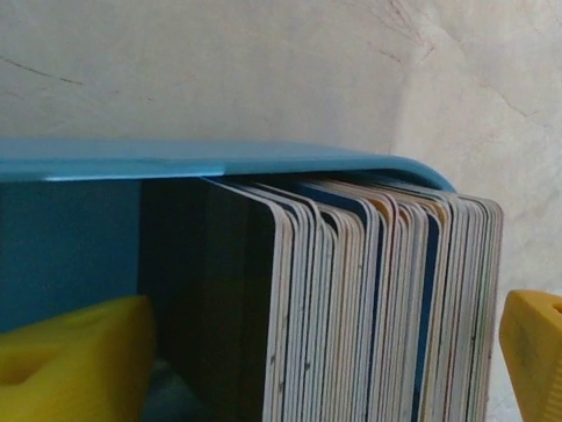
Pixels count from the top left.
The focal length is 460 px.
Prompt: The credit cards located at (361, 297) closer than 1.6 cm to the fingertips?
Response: no

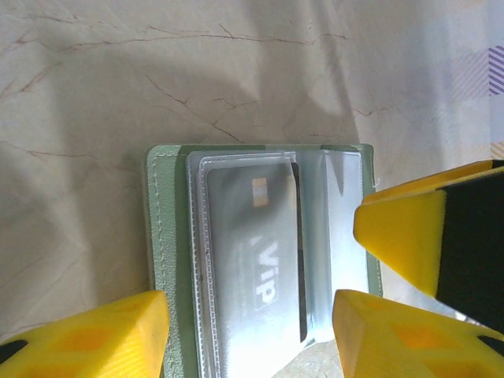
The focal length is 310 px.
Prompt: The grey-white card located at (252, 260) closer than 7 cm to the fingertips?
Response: yes

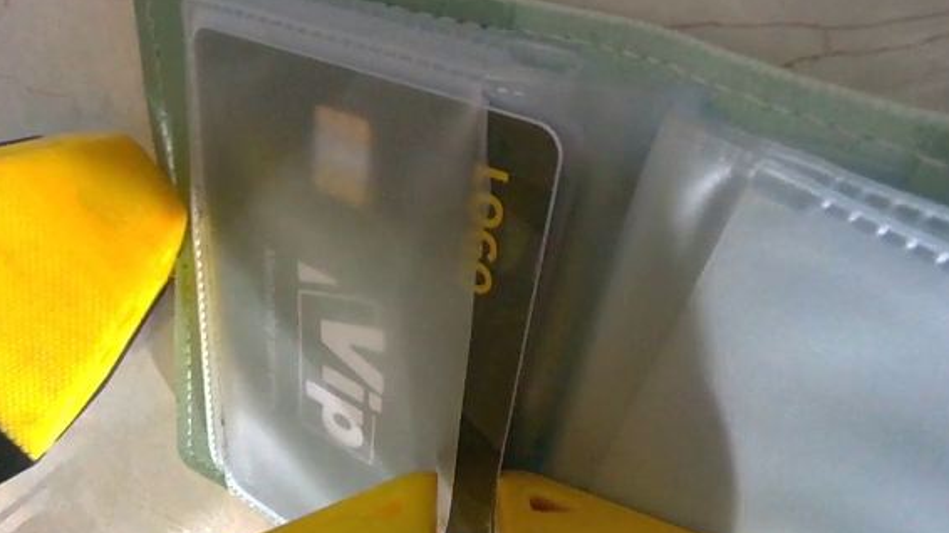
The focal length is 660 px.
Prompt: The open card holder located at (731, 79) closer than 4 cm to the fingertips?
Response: no

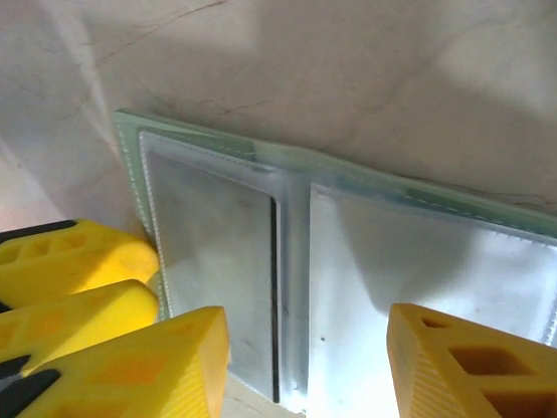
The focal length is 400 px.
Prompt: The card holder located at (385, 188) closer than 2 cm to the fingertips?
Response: no

